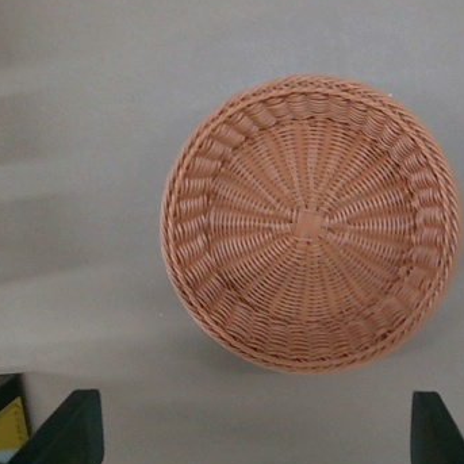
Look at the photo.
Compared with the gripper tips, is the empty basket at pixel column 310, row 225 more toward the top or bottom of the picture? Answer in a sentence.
The empty basket at pixel column 310, row 225 is nearer the top of the picture than the gripper tips.

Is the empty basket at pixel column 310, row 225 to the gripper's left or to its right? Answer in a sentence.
Aligning the TCP with the empty basket at pixel column 310, row 225 requires a shift to the right.

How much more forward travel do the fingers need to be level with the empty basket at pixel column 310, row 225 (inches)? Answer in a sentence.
The approach-axis offset between the TCP and the empty basket at pixel column 310, row 225 is 15.5 in.

